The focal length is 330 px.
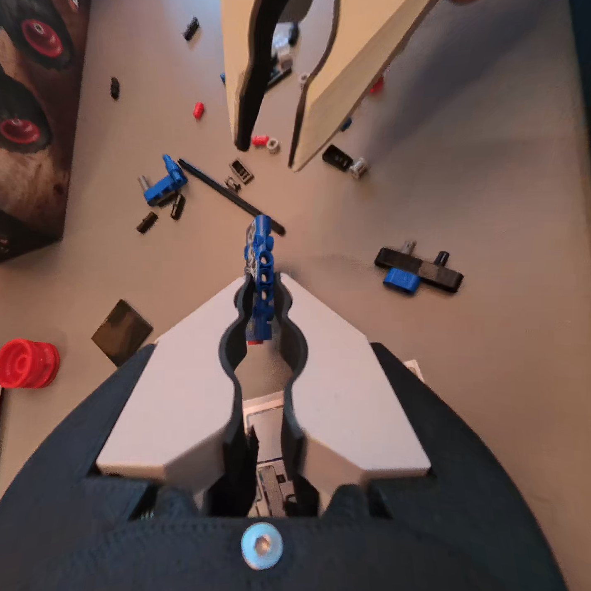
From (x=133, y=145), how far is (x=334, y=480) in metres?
0.263

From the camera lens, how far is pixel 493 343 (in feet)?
0.507

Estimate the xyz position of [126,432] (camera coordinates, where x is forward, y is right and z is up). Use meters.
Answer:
(0.065, -0.036, -0.029)

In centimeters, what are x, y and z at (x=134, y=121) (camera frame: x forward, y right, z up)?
(24.9, -12.4, 13.0)

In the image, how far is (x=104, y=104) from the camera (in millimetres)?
262

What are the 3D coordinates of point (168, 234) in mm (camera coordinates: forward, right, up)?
(212, -84, 39)

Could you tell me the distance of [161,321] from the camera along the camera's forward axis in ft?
0.640

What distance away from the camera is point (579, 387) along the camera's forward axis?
0.143 meters

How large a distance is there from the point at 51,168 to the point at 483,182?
0.277 meters

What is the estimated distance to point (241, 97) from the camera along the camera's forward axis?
0.116 metres

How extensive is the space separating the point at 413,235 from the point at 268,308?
0.085m

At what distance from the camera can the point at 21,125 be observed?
21.4 centimetres

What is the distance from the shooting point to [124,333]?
196 millimetres

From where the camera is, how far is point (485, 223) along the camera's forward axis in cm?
17.0

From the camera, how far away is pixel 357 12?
98mm

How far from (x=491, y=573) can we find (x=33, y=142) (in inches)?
12.19
